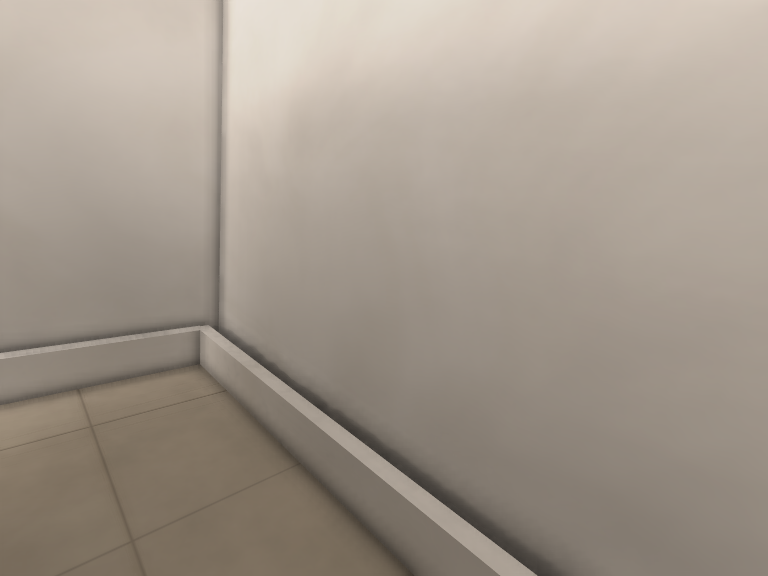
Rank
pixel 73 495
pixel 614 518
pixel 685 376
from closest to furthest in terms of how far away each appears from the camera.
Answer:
pixel 685 376 < pixel 614 518 < pixel 73 495

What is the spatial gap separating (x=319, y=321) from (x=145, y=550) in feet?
1.232

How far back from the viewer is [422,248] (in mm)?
489

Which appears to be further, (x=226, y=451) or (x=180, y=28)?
(x=180, y=28)

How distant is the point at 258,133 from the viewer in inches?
30.32

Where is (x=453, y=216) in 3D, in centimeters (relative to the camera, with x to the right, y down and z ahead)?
(8.3, -8.6, 45.1)

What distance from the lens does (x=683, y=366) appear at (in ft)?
1.003

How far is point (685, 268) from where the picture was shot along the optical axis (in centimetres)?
30.0

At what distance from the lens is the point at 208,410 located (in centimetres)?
75.3

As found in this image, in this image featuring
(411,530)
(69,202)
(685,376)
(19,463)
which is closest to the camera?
(685,376)

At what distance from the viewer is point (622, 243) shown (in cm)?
33.0

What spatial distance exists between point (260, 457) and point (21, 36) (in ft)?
2.696

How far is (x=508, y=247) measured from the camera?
405mm

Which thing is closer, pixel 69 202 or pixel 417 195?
pixel 417 195

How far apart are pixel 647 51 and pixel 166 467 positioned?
783 millimetres

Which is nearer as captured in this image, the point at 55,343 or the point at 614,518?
the point at 614,518

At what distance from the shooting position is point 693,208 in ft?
0.964

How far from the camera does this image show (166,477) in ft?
1.869

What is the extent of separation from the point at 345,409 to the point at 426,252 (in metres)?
0.313

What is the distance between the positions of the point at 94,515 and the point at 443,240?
576 mm

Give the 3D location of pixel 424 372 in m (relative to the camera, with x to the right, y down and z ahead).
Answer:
(0.054, 0.113, 0.502)

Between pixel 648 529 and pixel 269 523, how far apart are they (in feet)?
1.442

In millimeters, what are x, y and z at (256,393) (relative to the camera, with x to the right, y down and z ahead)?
(-247, 205, 730)
